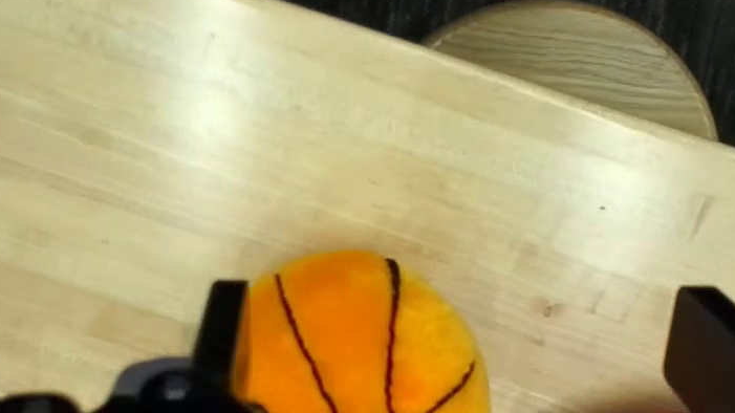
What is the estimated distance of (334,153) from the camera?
40.9 cm

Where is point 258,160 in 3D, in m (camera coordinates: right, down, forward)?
(-0.059, -0.024, 0.411)

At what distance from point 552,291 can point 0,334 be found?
1.025 feet

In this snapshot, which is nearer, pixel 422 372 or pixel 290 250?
pixel 422 372

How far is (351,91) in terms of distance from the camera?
0.404 meters

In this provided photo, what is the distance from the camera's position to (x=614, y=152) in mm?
405

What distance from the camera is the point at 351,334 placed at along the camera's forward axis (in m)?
0.331

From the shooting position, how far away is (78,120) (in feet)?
1.343

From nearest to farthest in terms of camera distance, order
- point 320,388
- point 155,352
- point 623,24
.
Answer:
point 320,388, point 155,352, point 623,24

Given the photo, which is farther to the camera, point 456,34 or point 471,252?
point 456,34

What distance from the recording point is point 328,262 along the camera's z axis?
363 millimetres

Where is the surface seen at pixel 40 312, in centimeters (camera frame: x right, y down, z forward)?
(-18.8, 6.1, 42.9)

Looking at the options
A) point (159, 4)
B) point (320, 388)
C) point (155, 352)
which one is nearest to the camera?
point (320, 388)

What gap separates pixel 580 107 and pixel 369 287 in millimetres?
151

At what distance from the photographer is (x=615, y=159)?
40.6cm

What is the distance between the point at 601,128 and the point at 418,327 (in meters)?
0.150

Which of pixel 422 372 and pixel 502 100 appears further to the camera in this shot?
pixel 502 100

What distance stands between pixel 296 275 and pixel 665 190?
197 millimetres

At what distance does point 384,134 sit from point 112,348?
0.645 feet

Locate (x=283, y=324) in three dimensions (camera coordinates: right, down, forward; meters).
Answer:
(-0.037, 0.052, 0.338)

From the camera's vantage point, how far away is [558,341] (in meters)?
0.422

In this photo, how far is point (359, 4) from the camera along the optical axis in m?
1.414

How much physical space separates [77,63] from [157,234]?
0.330 ft
